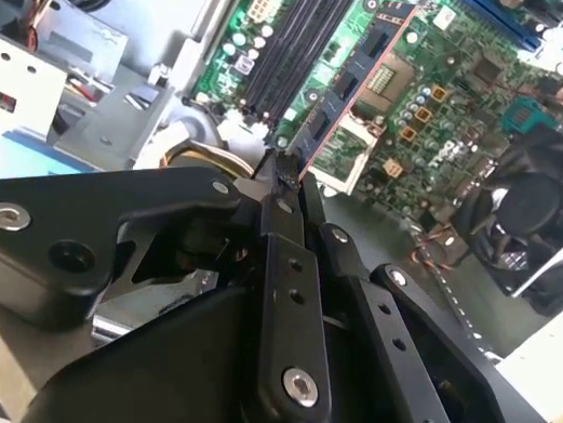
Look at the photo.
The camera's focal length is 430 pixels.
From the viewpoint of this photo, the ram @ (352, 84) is 15.4 cm away.
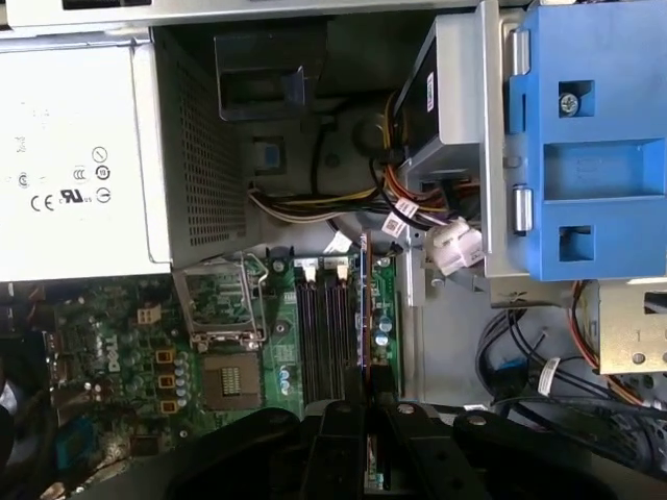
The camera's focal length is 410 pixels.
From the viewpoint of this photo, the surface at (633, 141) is 12.3 cm away.
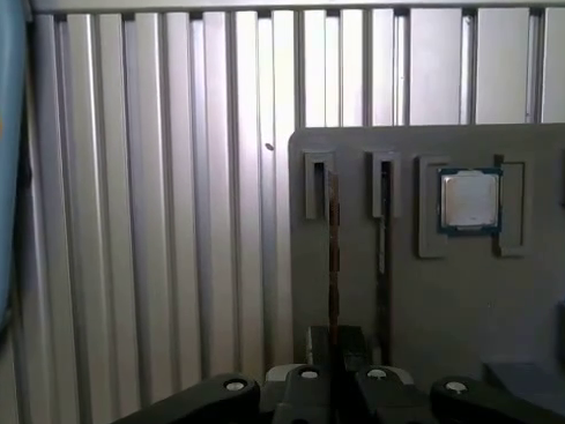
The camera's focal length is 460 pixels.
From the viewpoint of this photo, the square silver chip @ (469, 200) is 25.2 cm away.
